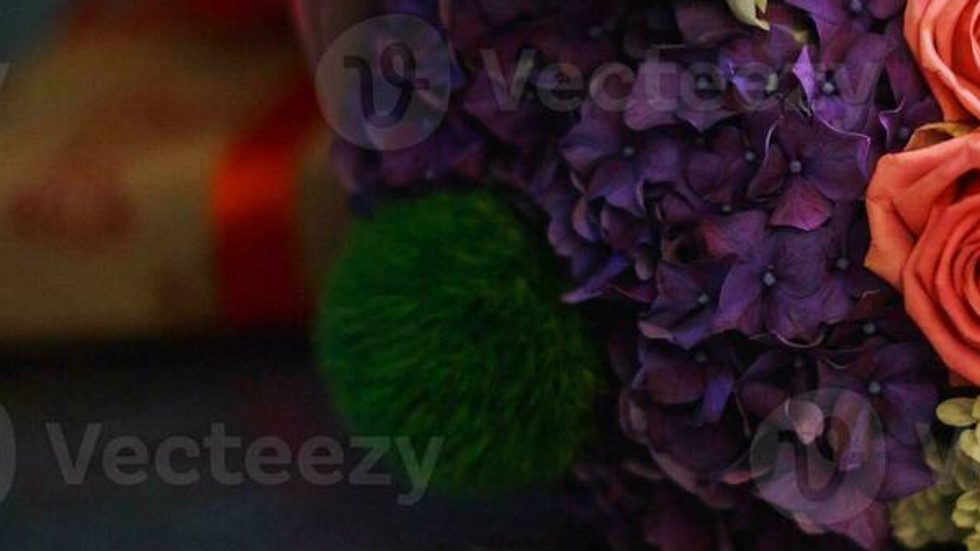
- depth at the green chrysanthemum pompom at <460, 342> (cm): 61.3
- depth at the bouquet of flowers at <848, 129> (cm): 59.2
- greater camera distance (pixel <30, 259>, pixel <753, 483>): pixel <30, 259>
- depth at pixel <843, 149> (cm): 59.2
